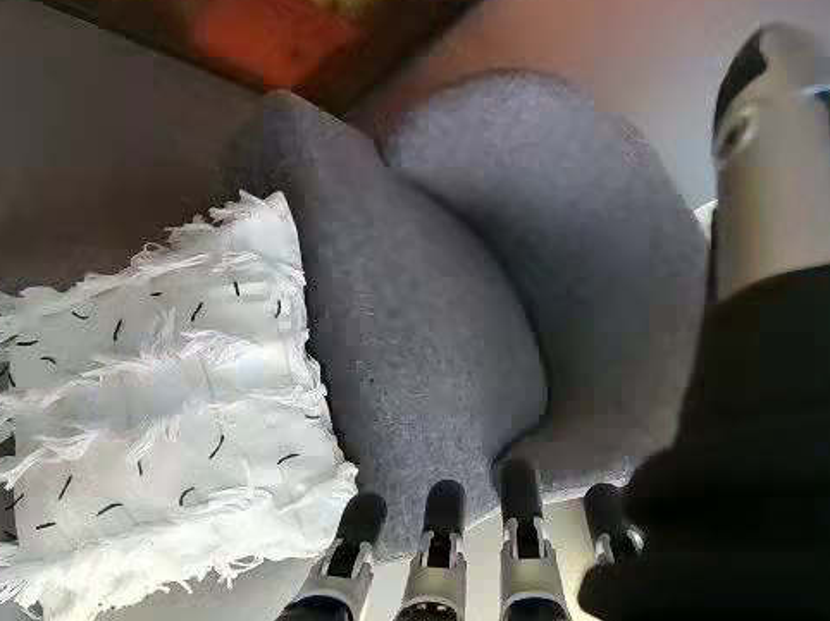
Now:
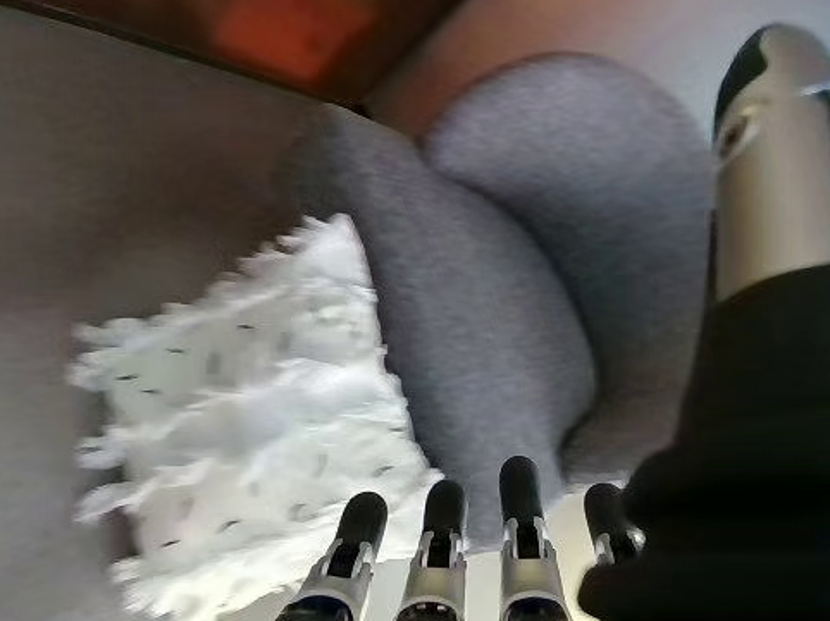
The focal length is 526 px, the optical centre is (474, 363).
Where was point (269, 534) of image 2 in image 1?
[154, 520]
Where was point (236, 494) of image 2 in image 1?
[121, 473]
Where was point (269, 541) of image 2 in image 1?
[153, 527]
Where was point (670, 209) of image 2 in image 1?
[629, 235]
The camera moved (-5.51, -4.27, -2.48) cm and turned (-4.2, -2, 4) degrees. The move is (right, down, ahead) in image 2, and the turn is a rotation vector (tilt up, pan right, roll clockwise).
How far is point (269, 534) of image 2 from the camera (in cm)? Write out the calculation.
In image 1: (154, 520)
Lens distortion: small
Corrected for the turn = (154, 520) rotated by (4.2, 2, -4) degrees = (195, 496)
Parallax in x = 195 - 269 = -74 px
Pixels from centre = 195 - 474 = -279 px
Depth = (focal length × move right - pixels from centre × move ahead) / parallax = (526 × (-5.51) - (-279) × (-2.48)) / (-74) = (-2898.26 - 691.92) / (-74) = -3590.18 / (-74) = 48.5 cm
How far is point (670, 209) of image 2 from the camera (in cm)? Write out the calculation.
In image 1: (629, 235)
Lens distortion: small
Corrected for the turn = (629, 235) rotated by (4.2, 2, -4) degrees = (642, 180)
Parallax in y = 180 - 209 = -29 px
Pixels from centre = 180 - 363 = -183 px
Depth = (focal length × move down - pixels from centre × move ahead) / parallax = (526 × (-4.27) - (-183) × (-2.48)) / (-29) = (-2246.02 - 453.84) / (-29) = -2699.86 / (-29) = 93.1 cm
